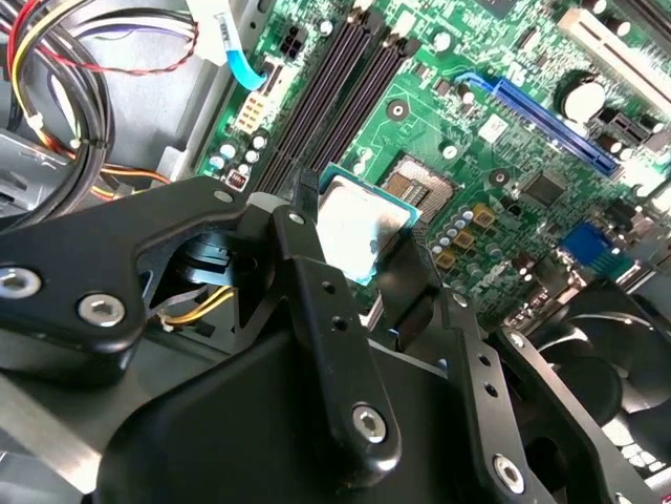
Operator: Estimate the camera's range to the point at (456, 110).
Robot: 22.3 centimetres
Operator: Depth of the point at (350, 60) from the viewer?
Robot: 20.5 centimetres
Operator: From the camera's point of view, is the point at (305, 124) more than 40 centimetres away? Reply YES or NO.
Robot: NO
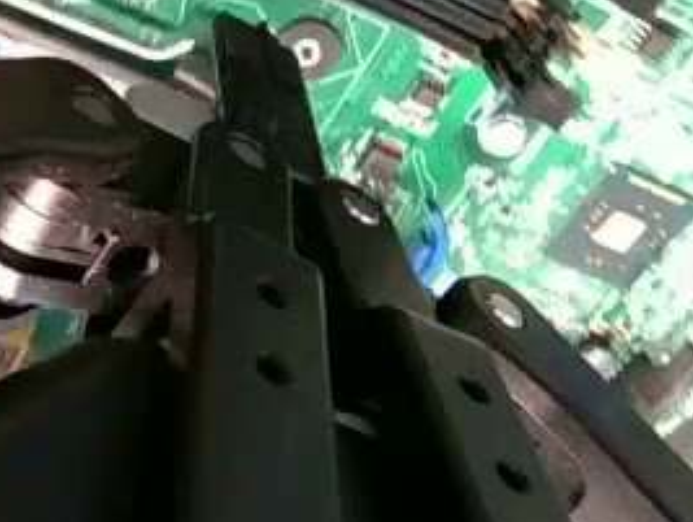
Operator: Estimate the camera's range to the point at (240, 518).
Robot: 7.0 centimetres
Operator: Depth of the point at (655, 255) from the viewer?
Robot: 21.0 centimetres
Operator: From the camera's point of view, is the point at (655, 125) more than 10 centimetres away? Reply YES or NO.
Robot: YES
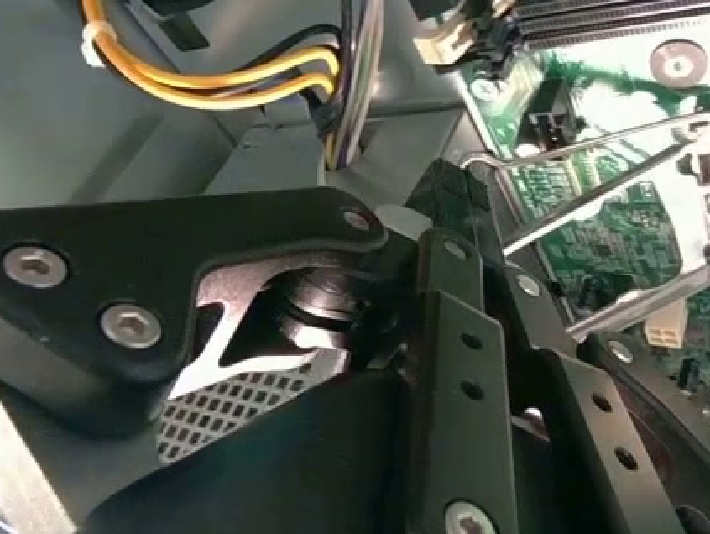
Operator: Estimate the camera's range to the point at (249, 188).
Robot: 20.5 centimetres
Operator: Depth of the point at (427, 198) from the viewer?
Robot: 14.7 centimetres
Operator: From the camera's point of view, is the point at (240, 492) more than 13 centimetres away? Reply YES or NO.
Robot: NO
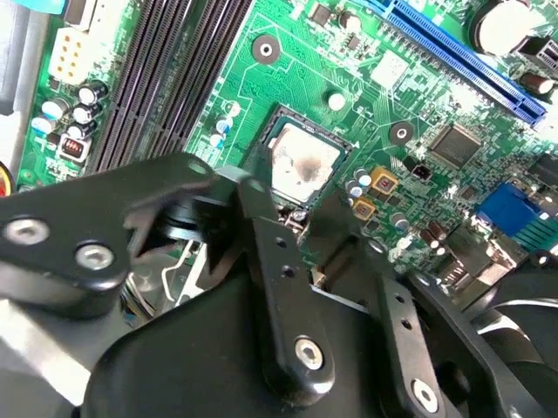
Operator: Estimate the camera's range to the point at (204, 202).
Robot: 10.1 centimetres
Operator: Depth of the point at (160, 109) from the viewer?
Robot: 15.4 centimetres
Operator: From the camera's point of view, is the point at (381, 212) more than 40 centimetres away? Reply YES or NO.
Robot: NO
